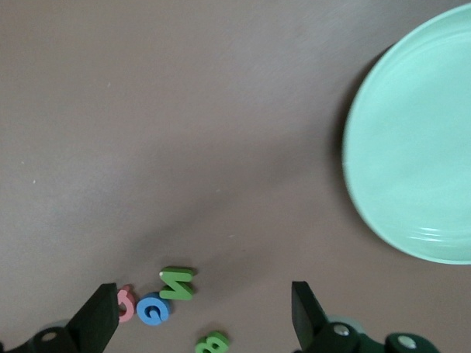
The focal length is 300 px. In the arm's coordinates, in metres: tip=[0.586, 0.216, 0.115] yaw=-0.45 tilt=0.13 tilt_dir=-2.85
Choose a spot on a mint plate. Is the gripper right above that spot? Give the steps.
Mint plate: pixel (417, 147)
Where the gripper would land: (223, 218)
Gap right in the image ≈ 0.164 m
Gap up in the image ≈ 0.066 m
Image right, in the arm's axes = (cos(yaw), sin(yaw)) = (cos(-0.45), sin(-0.45)) = (0.900, -0.435)
Image up, in the arm's axes = (-sin(yaw), cos(yaw)) = (0.435, 0.900)
Move = gap right × image right + gap up × image up = 0.164 × (0.900, -0.435) + 0.066 × (0.435, 0.900) = (0.176, -0.012) m
New position = tip + move = (0.586, 0.216) + (0.176, -0.012) = (0.762, 0.204) m
Distance to move = √(0.176² + (-0.012)²) = 0.176 m
Lined up (within 0.02 m)? 0.176 ≥ 0.02, so no
